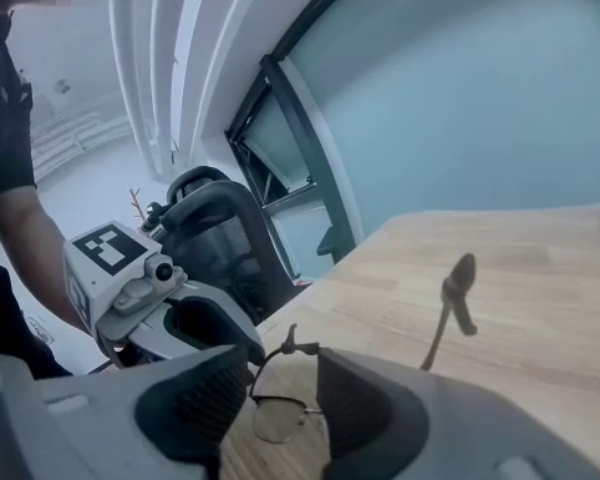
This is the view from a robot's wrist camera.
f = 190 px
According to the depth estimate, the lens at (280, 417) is 143 millimetres from the camera.
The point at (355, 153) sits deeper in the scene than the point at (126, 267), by 899 millimetres.
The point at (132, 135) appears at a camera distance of 1874 millimetres.
